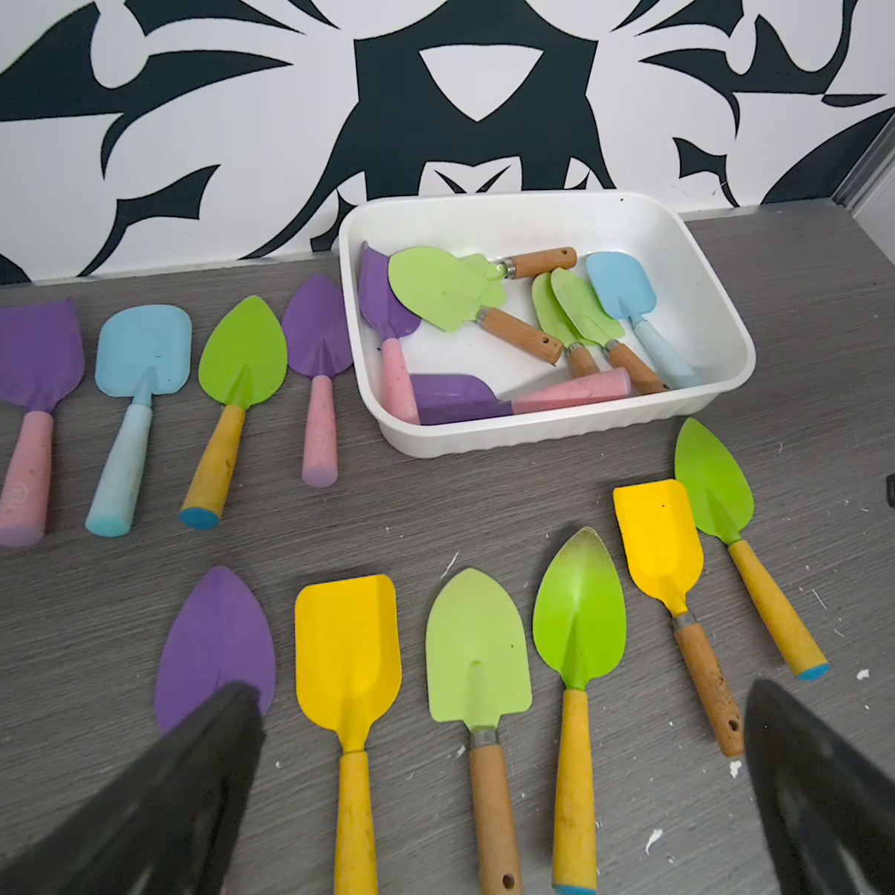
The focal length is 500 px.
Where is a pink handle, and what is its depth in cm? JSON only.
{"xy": [21, 520], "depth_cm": 33.1}
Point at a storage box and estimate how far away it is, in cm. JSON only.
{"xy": [498, 225], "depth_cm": 52.5}
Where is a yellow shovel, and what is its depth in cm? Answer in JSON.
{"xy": [349, 650], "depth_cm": 33.4}
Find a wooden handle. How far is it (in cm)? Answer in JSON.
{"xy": [722, 710], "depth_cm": 34.0}
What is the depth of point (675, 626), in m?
0.382
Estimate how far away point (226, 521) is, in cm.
38.0
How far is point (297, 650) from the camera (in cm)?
32.9
